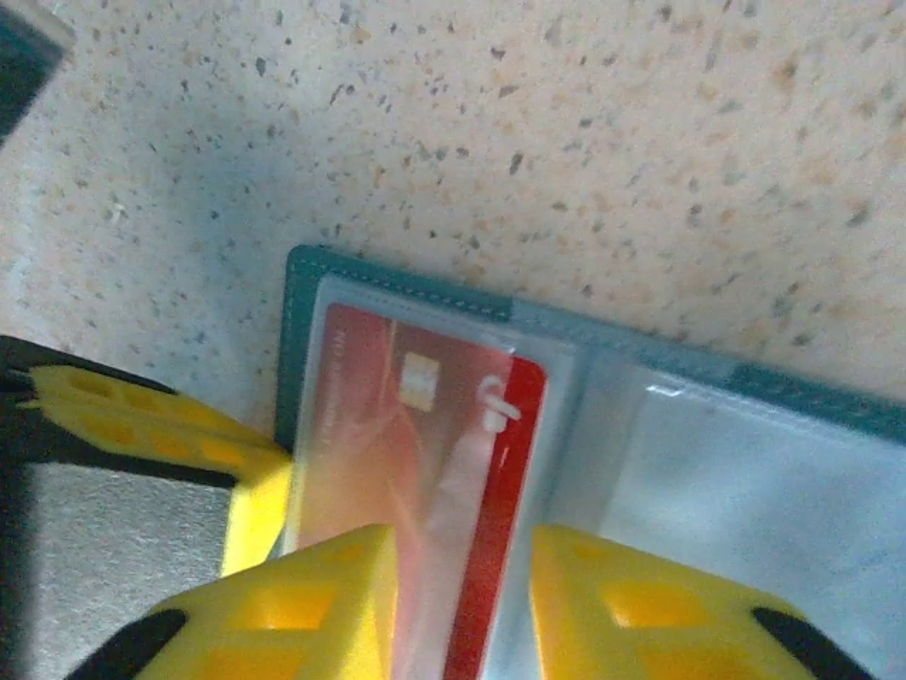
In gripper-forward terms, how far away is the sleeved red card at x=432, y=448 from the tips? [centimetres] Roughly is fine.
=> Approximately 3 cm.
